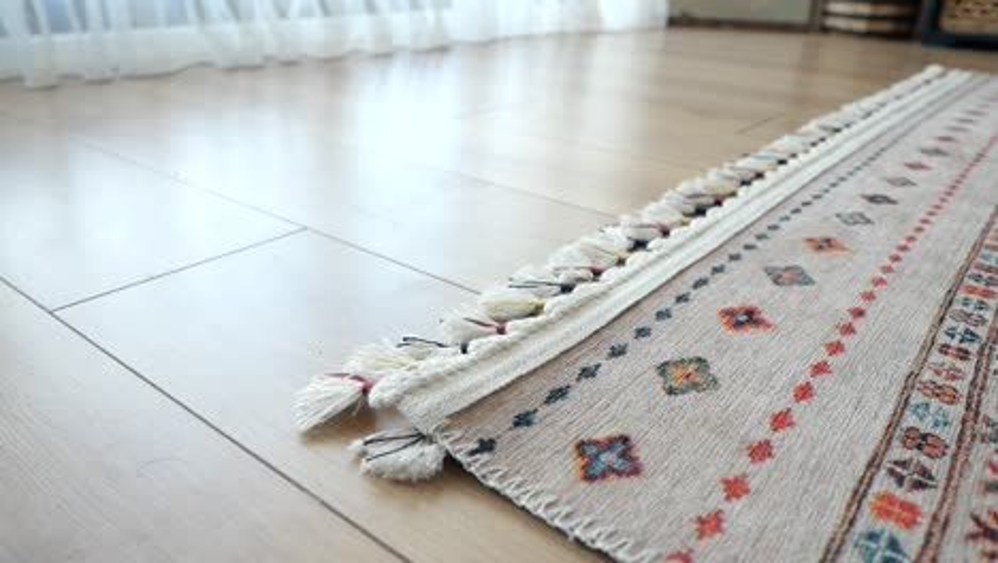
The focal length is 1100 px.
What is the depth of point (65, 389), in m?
0.822
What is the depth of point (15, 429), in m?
0.775
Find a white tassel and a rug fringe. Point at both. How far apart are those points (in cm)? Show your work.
White tassel: pixel (399, 455), depth ≈ 75.9 cm
Rug fringe: pixel (578, 271), depth ≈ 99.5 cm
Offset in the image plane ≈ 19.2 cm
Depth offset = 99.5 − 75.9 = 23.6 cm
Distance = √(offset in the image plane² + depth offset²) = √(19.2² + 23.6²) = 30.4 cm
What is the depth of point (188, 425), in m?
0.788
